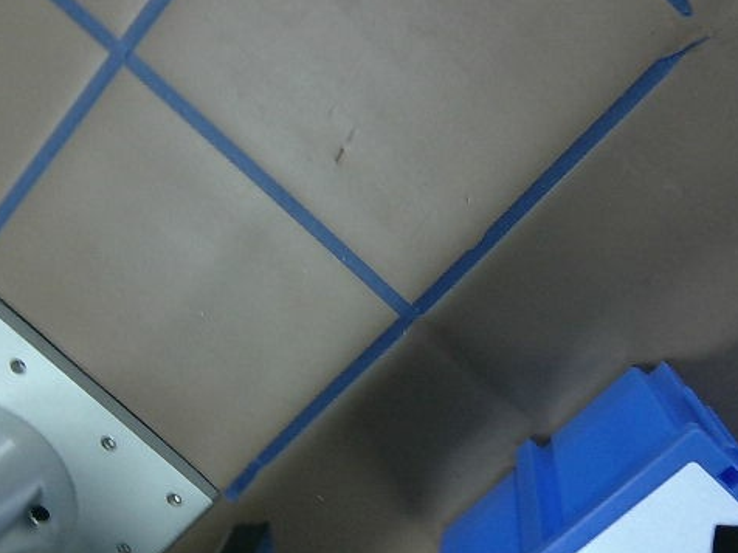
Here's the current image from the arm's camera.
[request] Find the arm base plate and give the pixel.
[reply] column 10, row 479
